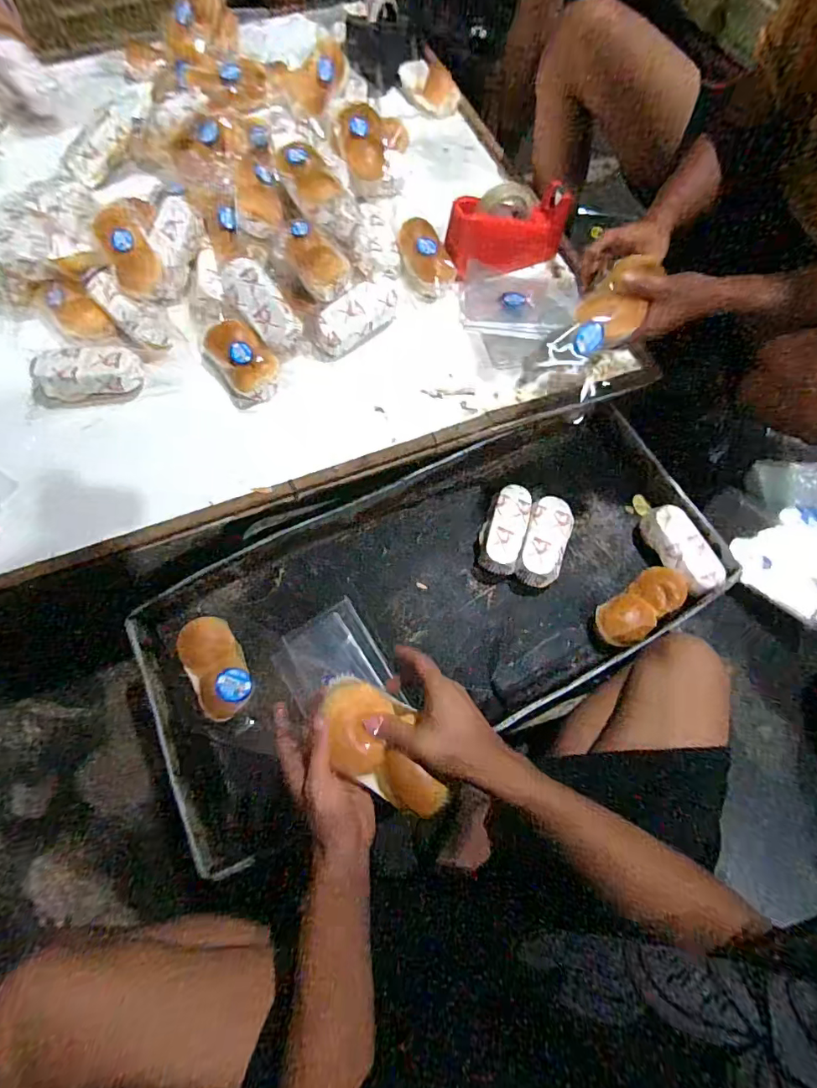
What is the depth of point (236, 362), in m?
0.70
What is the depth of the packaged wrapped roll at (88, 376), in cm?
71.1
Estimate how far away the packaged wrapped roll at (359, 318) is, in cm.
74.4
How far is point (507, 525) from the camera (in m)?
0.74
